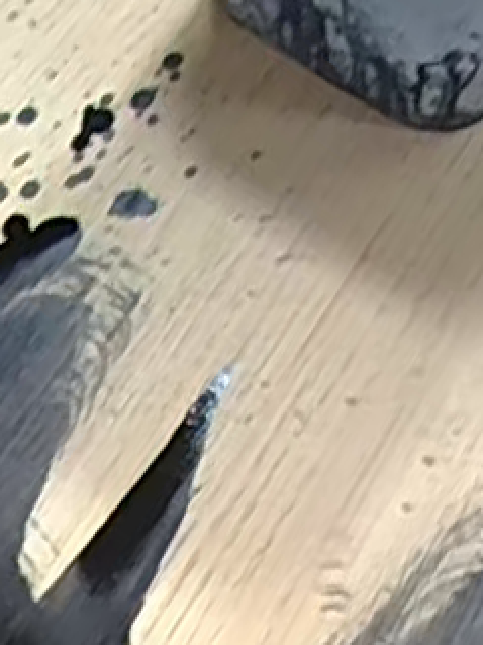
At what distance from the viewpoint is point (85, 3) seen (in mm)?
668

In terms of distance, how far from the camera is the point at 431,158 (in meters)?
0.613

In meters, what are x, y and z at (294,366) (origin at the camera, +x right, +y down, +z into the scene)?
(0.024, 0.020, 0.567)

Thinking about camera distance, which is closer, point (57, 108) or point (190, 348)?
point (190, 348)

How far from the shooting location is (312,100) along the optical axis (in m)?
0.622

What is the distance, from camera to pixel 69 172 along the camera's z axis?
2.044 ft

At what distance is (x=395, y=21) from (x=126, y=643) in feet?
0.951

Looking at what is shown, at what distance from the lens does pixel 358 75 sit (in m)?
0.615

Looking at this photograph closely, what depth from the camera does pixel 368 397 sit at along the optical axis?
56.0 cm

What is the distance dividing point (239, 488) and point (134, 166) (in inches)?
6.85

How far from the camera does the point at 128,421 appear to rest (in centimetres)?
56.0

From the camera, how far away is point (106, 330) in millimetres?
580

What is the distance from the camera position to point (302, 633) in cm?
51.5

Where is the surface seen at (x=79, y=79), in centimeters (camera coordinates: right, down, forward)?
(-8.4, -12.6, 64.6)

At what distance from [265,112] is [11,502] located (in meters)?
0.228

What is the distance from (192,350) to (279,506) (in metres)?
0.083

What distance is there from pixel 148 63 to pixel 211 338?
0.164 meters

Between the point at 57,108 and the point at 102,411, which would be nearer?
the point at 102,411

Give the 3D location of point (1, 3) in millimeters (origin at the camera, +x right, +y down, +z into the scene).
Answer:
(-131, -174, 673)

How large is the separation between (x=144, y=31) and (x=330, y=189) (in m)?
0.140
